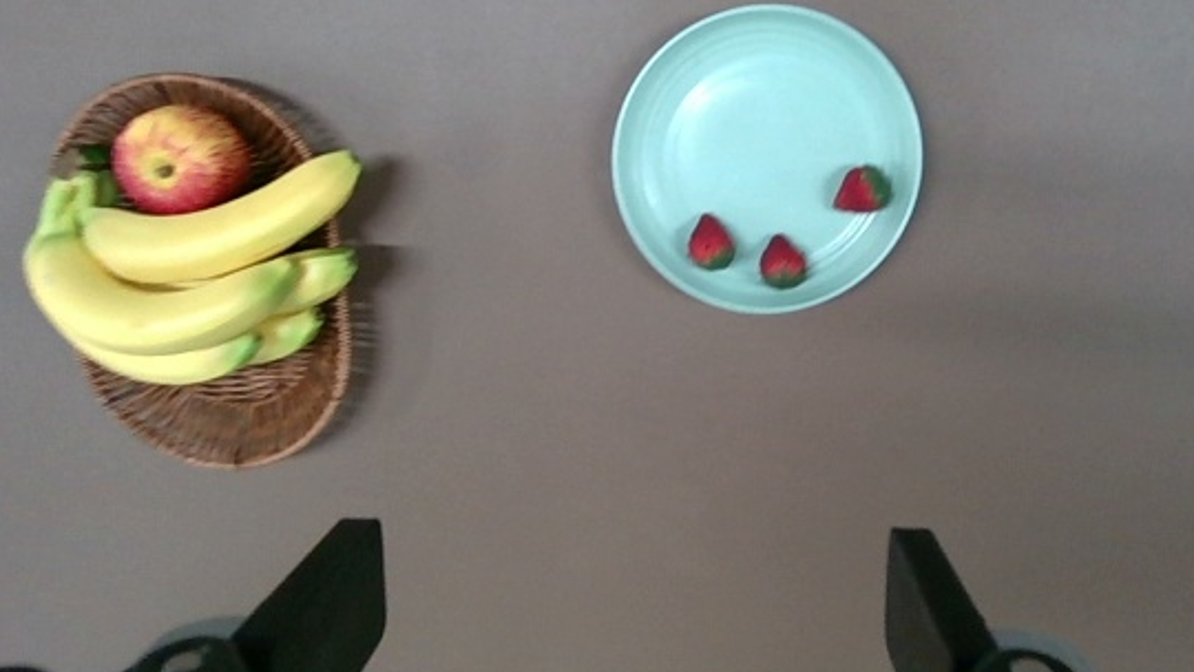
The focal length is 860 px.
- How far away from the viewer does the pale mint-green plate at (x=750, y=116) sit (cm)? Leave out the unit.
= 56.6
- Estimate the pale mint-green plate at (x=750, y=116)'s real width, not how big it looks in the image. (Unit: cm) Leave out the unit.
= 19.8
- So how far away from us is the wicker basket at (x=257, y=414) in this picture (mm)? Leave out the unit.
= 624
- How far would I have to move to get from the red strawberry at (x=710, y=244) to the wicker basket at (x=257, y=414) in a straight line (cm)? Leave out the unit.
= 35.8
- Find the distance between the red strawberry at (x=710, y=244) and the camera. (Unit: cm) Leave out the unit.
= 56.7
